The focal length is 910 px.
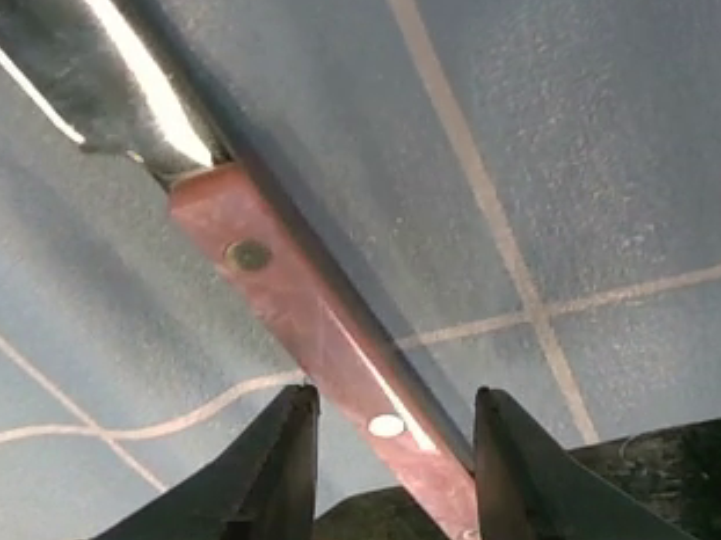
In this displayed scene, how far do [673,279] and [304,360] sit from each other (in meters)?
0.06

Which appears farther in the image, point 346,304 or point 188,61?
point 346,304

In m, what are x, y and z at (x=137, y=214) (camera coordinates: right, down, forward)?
(-0.031, -0.008, 0.127)

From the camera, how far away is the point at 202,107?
11.3 cm

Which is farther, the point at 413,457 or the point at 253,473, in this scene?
the point at 413,457

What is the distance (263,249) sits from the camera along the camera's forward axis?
0.410ft

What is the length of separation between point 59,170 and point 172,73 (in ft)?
0.08

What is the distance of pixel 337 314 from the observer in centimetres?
13.6

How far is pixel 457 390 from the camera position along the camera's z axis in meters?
0.16

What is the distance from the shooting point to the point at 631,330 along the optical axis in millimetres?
147

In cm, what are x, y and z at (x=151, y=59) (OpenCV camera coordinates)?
(-2.4, -2.4, 10.7)

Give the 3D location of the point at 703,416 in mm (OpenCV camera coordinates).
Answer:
(65, 28, 168)

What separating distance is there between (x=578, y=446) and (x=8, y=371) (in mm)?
106

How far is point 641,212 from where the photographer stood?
126mm

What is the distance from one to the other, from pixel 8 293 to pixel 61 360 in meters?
0.02

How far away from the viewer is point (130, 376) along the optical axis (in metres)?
0.16

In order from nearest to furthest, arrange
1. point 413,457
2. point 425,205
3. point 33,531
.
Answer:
1. point 425,205
2. point 413,457
3. point 33,531

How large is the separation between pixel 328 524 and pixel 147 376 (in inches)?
2.79

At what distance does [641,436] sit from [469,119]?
9.1 cm

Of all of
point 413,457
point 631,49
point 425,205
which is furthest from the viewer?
point 413,457

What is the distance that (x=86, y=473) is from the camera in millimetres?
186

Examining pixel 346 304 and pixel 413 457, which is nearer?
pixel 346 304

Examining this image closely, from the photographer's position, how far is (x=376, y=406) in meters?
0.15
